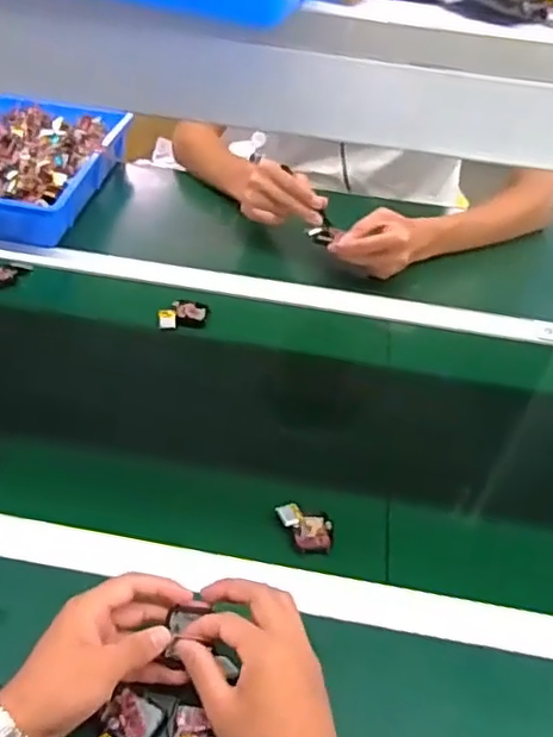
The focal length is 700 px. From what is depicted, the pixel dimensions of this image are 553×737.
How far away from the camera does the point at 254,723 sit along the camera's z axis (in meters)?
0.406

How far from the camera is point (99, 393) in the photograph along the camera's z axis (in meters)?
1.325

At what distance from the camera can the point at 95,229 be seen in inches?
40.70

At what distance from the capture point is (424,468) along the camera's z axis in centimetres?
127.2

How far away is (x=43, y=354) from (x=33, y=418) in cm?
12.3

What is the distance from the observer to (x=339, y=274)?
96.2 cm

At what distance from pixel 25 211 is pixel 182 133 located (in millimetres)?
328

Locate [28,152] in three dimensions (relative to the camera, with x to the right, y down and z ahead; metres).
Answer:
(-0.345, -0.297, 0.977)

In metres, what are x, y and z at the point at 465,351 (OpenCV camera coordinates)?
(0.242, -0.019, 0.935)

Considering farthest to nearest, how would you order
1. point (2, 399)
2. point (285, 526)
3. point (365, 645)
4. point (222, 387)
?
point (222, 387) > point (2, 399) > point (285, 526) > point (365, 645)

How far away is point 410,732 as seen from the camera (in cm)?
51.2

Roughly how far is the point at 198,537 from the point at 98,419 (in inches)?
29.86

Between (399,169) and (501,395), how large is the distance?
1.315 feet

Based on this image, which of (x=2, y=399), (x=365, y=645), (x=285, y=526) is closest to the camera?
(x=365, y=645)

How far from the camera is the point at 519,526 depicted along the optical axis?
3.854ft

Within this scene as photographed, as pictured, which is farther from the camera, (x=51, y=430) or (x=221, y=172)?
(x=51, y=430)

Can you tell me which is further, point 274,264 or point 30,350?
point 30,350

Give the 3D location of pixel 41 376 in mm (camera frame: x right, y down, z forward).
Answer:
(-437, 16, 1270)

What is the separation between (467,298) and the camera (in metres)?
1.034

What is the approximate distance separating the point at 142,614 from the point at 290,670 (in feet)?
0.376

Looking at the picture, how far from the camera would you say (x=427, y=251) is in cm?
96.6

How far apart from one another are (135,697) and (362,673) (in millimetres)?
183
